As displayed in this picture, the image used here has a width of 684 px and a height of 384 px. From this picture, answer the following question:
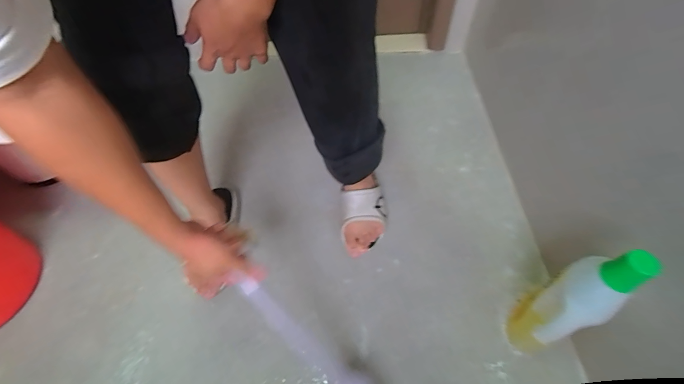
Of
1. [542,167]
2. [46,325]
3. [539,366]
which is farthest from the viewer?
[542,167]

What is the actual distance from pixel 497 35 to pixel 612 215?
0.598m

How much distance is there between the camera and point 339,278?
2.535 ft

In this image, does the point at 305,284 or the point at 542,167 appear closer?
the point at 305,284

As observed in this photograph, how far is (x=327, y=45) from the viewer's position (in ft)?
1.441

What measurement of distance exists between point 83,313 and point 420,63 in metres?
1.263

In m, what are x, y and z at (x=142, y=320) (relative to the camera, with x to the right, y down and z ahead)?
(-0.447, 0.288, 0.715)

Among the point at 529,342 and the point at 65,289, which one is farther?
the point at 65,289

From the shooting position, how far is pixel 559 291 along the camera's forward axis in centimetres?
55.9

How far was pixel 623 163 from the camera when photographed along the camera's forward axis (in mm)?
632

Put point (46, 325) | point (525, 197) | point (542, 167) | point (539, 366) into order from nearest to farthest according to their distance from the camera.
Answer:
point (539, 366) → point (46, 325) → point (542, 167) → point (525, 197)

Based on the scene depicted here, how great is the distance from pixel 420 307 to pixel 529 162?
551 millimetres

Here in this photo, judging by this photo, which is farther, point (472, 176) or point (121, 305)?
point (472, 176)

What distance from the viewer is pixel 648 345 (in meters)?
0.508

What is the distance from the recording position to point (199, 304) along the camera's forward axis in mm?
720

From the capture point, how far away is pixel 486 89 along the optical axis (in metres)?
1.107

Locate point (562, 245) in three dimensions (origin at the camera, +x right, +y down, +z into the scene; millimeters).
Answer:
(620, 150, 894)

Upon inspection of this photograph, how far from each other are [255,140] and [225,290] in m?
0.427

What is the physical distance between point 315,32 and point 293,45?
0.126 feet

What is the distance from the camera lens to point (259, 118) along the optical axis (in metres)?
0.937

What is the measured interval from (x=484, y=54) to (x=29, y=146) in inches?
45.61

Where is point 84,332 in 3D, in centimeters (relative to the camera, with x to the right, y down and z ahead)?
(-57.2, 31.3, 70.8)

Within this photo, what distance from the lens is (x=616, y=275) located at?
17.34 inches
